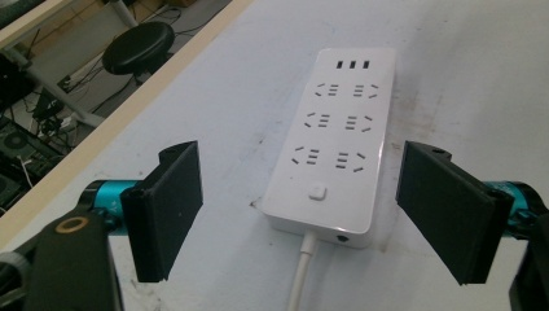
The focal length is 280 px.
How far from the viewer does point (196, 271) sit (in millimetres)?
242

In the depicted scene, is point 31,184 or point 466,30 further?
point 31,184

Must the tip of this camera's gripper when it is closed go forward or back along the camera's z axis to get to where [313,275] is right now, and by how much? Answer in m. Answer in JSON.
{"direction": "forward", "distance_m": 0.102}

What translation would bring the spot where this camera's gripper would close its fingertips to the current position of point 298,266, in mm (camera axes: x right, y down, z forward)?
(8, 75, 95)

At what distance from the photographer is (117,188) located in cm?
7.9

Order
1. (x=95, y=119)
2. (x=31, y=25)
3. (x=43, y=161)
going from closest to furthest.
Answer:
(x=31, y=25) < (x=43, y=161) < (x=95, y=119)

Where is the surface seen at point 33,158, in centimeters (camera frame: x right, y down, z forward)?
(-109.7, 1.4, 126.4)

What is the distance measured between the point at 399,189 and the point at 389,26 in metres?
0.334

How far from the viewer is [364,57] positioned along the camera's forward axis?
304 mm

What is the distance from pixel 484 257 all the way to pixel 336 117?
8.02 inches

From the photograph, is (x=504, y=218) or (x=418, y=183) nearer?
(x=504, y=218)

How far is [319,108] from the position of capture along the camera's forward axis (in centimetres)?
27.7

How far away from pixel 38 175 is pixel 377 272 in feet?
5.108

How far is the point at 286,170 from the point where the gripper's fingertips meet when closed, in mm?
130

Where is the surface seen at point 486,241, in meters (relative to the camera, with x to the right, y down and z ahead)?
(0.052, 0.021, 0.068)

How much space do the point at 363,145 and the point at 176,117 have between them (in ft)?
0.832

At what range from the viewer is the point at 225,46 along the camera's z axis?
455 mm

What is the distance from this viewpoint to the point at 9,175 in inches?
45.84

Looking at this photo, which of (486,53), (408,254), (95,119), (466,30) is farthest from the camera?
(95,119)

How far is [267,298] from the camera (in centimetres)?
21.4

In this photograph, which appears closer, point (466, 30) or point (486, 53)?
point (486, 53)

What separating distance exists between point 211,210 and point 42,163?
1.436 metres

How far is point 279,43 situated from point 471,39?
24.4cm

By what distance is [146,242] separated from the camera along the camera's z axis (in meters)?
0.072

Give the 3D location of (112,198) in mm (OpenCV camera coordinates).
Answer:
(-45, 12, 78)

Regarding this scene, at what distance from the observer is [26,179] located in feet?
3.954

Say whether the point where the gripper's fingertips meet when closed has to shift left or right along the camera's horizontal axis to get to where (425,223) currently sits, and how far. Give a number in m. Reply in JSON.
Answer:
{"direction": "right", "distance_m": 0.040}
